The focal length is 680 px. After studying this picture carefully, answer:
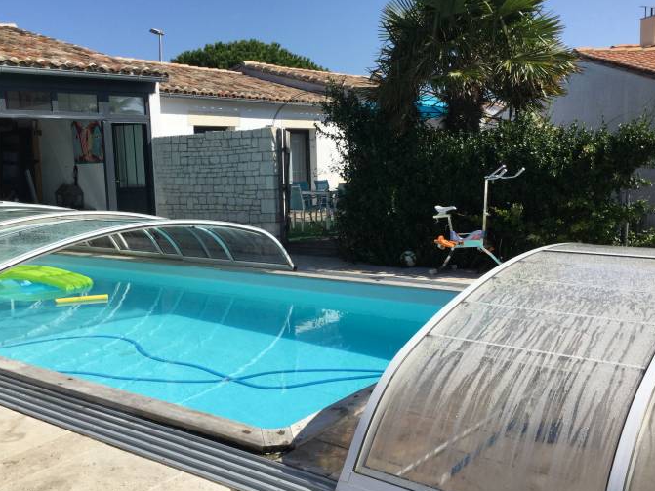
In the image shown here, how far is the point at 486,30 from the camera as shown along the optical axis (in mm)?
9882

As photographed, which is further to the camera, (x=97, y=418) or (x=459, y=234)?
(x=459, y=234)

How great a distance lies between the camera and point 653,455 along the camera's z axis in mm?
2665

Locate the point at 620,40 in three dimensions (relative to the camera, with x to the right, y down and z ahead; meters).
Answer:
(11.22, -7.86, 26.27)

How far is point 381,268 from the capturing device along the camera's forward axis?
10.6 m

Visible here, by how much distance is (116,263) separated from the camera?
37.3ft

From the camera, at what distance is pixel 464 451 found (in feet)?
10.0

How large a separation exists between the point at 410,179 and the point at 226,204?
173 inches

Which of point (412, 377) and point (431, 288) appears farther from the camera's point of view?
point (431, 288)

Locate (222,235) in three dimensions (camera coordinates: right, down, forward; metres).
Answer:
(-1.55, -0.14, 9.90)

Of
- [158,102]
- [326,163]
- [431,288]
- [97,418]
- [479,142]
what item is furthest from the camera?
[326,163]

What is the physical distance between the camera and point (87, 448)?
394 centimetres

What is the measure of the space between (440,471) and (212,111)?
51.8 ft

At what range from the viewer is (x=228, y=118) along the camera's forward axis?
59.6 feet

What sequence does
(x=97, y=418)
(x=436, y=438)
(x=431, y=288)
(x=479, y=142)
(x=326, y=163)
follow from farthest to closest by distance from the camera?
(x=326, y=163)
(x=479, y=142)
(x=431, y=288)
(x=97, y=418)
(x=436, y=438)

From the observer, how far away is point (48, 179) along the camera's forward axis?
57.5ft

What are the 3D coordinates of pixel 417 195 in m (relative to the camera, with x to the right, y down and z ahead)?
(1.40, -0.78, 10.60)

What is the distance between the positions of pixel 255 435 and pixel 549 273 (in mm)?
2047

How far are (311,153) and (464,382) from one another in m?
17.9

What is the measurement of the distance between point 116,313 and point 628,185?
24.3 feet

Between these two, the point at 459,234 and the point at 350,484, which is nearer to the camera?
the point at 350,484

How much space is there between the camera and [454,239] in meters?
9.70

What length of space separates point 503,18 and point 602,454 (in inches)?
332
